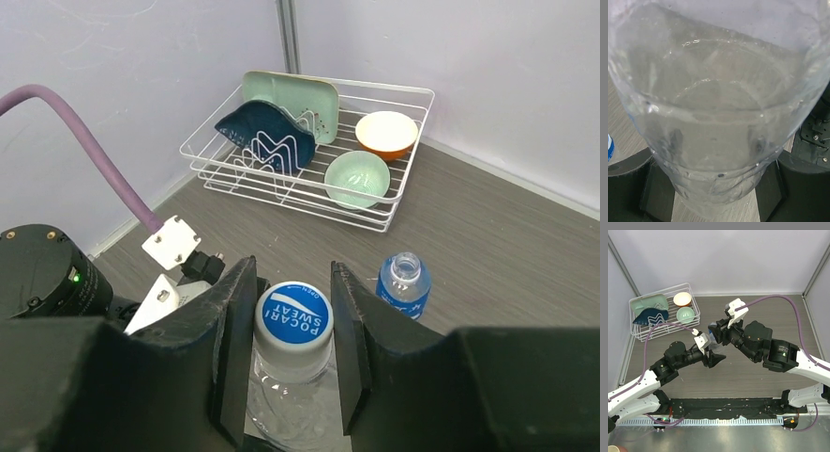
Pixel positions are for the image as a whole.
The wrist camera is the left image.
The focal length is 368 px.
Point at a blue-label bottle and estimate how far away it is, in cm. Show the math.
Pixel: (405, 284)
Opposite edges: (381, 265), (427, 296)
Apparent size = sqrt((427 - 381)^2 + (296 - 265)^2) = 55 px
Real size ≈ 5.9 cm
Depth = focal length * real size / apparent size = 368 * 5.9 / 55 = 39.5 cm
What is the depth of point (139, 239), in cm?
69.8
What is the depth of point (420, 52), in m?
0.686
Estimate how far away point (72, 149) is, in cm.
61.5
